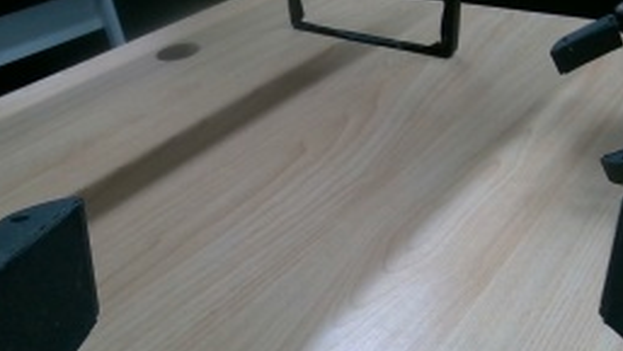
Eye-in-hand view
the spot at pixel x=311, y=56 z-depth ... 53 centimeters
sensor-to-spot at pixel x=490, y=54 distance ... 49 centimeters
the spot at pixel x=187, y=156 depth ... 40 centimeters
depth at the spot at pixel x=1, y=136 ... 46 centimeters
